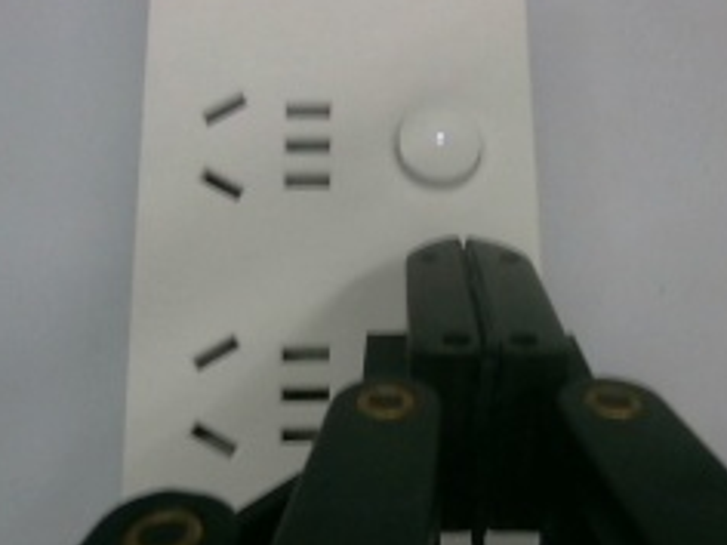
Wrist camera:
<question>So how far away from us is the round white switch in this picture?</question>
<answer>11.6 cm.</answer>
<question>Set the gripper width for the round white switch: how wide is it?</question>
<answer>1.5 cm.</answer>
